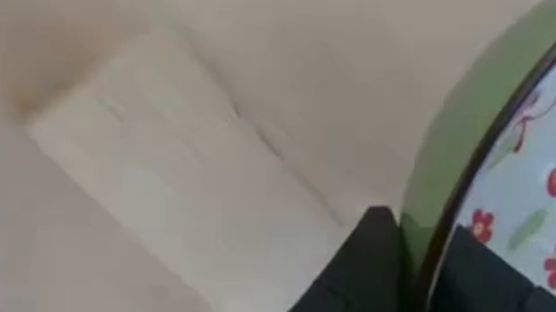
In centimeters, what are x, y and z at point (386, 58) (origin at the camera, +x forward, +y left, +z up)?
(17.2, -3.2, 2.9)

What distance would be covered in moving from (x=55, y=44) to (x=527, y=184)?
11.8 cm

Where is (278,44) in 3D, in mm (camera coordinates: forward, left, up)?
(166, -1, 31)

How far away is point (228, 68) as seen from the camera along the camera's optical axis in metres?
0.165

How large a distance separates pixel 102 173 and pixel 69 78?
0.085ft

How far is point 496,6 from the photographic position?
0.574 feet

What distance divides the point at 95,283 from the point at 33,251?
0.060 ft

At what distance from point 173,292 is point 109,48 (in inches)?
2.79

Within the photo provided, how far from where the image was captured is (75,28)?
0.156 metres

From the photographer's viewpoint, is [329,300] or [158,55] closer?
[329,300]

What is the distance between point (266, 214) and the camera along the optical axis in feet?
0.578

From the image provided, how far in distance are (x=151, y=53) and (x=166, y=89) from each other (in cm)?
1.0

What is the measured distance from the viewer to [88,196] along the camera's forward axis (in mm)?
166

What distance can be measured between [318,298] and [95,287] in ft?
0.383

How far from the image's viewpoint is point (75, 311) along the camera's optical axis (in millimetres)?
172

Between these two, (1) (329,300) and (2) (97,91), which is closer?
(1) (329,300)

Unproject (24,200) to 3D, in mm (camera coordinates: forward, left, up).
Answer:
(163, 65, -12)

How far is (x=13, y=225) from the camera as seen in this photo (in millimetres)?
164

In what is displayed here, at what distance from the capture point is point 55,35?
15.6 centimetres

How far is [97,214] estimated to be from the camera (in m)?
0.167
